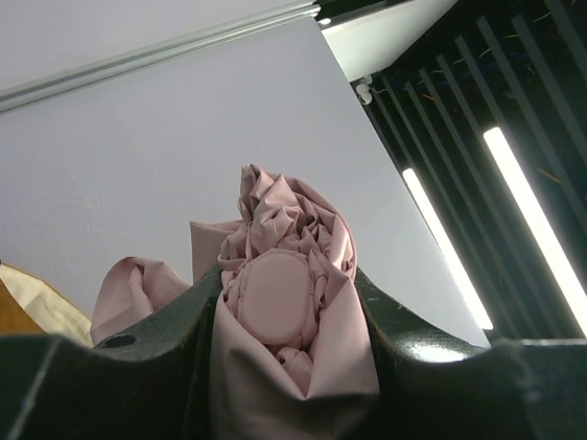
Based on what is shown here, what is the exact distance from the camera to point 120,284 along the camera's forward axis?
129mm

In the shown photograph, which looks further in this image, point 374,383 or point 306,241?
point 306,241

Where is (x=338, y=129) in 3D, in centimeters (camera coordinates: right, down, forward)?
(10.3, -20.6, 92.5)

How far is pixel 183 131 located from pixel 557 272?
77.14 inches

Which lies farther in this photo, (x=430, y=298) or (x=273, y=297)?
(x=430, y=298)

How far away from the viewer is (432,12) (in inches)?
69.96

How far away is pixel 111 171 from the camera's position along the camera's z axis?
76.8cm

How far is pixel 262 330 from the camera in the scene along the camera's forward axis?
9.3 cm

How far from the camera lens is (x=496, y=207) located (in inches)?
86.07

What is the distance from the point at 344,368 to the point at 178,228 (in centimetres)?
74.4

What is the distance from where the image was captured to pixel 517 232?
7.120ft

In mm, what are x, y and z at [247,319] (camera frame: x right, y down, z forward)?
(-11, 23, 96)

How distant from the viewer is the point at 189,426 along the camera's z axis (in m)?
0.071

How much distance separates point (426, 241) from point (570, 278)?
4.830 ft

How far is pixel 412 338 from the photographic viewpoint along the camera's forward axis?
0.077 metres

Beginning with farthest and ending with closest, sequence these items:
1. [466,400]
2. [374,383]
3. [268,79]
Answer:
1. [268,79]
2. [374,383]
3. [466,400]

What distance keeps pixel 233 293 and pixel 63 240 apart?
73.7 centimetres

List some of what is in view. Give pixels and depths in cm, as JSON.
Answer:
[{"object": "umbrella", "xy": [291, 210], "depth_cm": 11.9}]
